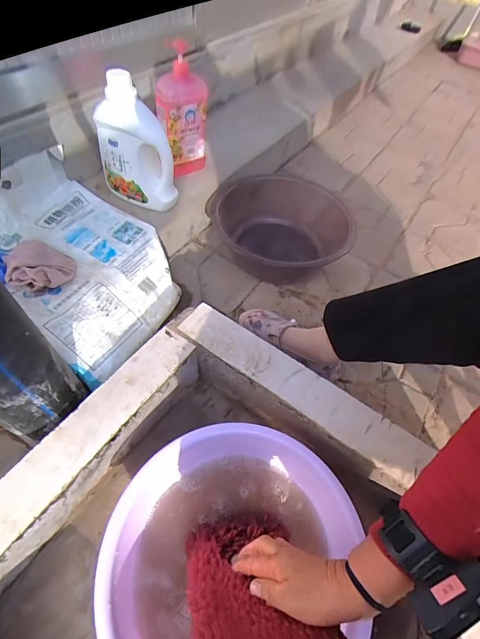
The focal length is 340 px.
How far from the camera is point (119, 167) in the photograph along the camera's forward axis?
0.746 m

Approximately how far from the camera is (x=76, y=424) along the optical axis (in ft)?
1.676

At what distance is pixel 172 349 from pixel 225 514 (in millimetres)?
279

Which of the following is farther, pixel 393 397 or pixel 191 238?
pixel 191 238

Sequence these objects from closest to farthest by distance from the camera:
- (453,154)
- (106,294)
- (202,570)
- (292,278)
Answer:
1. (202,570)
2. (106,294)
3. (292,278)
4. (453,154)

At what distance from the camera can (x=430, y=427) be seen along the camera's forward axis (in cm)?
69.3

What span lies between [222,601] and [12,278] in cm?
60.1

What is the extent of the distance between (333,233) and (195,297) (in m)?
0.469

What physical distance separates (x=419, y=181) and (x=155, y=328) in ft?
3.793

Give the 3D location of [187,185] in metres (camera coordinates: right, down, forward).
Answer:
(-0.135, -0.346, 0.867)

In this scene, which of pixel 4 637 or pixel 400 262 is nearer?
pixel 4 637

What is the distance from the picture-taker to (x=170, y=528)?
1.669 ft

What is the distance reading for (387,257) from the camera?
983mm

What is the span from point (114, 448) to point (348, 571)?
35.4 centimetres

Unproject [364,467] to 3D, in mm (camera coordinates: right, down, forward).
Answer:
(198, 234, 534)

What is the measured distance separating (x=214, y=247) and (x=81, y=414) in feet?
1.782

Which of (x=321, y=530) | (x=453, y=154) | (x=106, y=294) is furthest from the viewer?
(x=453, y=154)

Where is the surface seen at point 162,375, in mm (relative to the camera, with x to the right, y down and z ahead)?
(-131, 94, 569)

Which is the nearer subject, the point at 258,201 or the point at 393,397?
the point at 393,397

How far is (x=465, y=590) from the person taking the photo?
27.2 centimetres

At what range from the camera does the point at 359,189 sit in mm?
1196

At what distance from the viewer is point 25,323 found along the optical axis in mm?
455

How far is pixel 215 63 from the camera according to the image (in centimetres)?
97.6
